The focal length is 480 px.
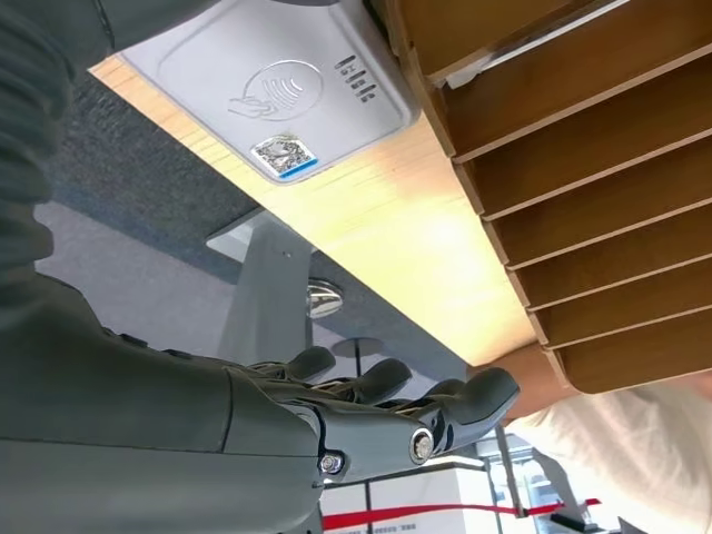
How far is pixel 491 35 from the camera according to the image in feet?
0.448

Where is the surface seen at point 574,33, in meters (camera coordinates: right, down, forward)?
(0.071, -0.076, 0.154)

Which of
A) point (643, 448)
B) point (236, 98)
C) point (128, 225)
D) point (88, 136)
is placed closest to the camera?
point (236, 98)

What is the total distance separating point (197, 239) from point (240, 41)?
4.972ft

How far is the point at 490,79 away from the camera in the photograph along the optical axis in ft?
0.536

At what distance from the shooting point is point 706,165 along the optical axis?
158 millimetres

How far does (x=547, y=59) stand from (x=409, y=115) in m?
0.064

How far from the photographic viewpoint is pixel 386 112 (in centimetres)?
20.3

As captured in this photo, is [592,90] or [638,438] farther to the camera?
[638,438]

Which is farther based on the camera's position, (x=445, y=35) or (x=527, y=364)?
(x=527, y=364)

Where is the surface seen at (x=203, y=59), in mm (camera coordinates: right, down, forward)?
(-55, -75, 176)

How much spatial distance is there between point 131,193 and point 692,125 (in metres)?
1.448

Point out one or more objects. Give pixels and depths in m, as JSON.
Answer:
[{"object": "wooden slotted rack", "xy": [659, 189], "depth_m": 0.164}, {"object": "grey card reader", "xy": [268, 89], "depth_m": 0.189}]

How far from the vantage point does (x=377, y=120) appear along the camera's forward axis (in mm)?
206

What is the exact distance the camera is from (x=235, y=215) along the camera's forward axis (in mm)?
1509

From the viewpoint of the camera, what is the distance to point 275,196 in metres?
0.290

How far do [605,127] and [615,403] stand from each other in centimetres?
52.6

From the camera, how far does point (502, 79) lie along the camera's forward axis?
16.1cm
